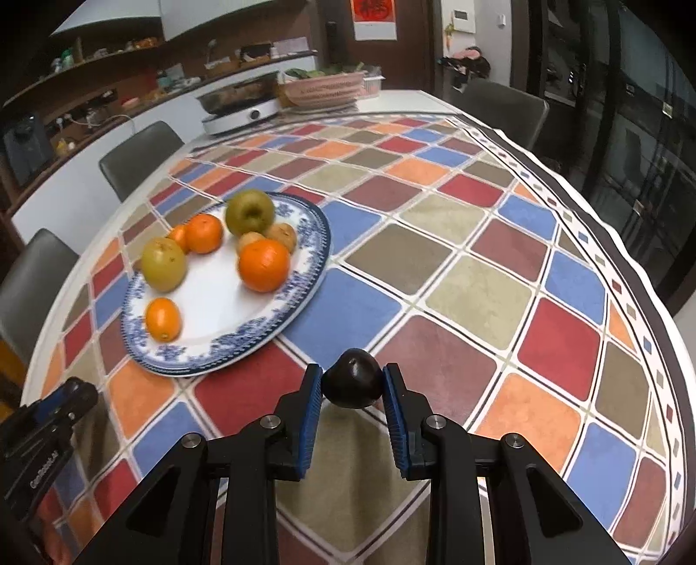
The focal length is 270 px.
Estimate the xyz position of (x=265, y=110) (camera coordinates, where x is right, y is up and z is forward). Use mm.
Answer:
(-238, 520, 573)

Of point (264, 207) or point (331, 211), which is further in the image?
point (331, 211)

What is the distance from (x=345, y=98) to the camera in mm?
567

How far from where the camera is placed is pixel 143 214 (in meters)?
0.350

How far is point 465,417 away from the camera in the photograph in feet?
0.430

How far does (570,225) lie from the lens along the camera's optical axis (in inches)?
9.09

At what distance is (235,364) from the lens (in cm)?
16.5

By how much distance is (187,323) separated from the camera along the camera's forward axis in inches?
7.32

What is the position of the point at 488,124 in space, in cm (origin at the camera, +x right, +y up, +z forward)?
(34.9, 44.8, 51.5)

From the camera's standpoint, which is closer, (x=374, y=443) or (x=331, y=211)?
(x=374, y=443)

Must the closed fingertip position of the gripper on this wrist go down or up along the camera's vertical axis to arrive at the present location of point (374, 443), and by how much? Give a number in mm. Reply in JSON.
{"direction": "down", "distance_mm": 40}

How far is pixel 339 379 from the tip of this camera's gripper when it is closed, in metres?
0.020

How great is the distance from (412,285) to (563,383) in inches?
5.20

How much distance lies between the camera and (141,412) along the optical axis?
0.466 feet

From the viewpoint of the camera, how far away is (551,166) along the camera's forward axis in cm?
141.3

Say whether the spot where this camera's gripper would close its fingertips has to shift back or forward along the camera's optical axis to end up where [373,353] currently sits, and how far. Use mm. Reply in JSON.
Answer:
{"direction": "forward", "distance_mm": 33}

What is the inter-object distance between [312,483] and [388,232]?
203 millimetres

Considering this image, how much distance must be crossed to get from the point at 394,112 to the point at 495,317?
1.998 feet

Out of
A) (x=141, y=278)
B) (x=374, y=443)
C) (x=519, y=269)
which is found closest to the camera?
(x=374, y=443)

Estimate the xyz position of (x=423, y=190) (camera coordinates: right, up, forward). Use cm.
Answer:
(8.1, 12.3, 27.8)

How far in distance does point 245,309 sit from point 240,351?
0.146ft

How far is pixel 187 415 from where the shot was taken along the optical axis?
0.467ft

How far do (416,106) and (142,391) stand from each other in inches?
32.98

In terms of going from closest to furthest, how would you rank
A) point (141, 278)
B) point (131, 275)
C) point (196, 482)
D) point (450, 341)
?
point (196, 482), point (450, 341), point (141, 278), point (131, 275)

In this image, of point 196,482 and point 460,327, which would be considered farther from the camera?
point 460,327

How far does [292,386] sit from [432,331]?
9.5 cm

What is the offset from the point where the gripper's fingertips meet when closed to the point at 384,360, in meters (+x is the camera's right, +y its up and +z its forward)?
(0.018, 0.000, 0.030)
